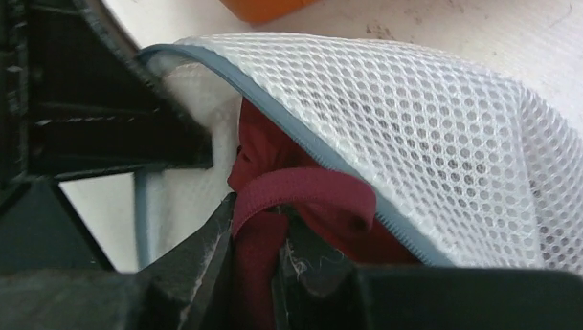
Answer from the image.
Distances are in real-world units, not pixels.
### Length of the straight line joining the spot at pixel (x=116, y=73) and the spot at pixel (x=196, y=282)?
Roughly 4 inches.

### Depth to the spot at pixel (x=293, y=29), please.
Roughly 11 inches.

### The spot at pixel (x=196, y=282): more than 2 inches from the lens or not?
Yep.

### Which is further into the scene, the spot at pixel (x=116, y=73) or the spot at pixel (x=0, y=53)?
The spot at pixel (x=116, y=73).

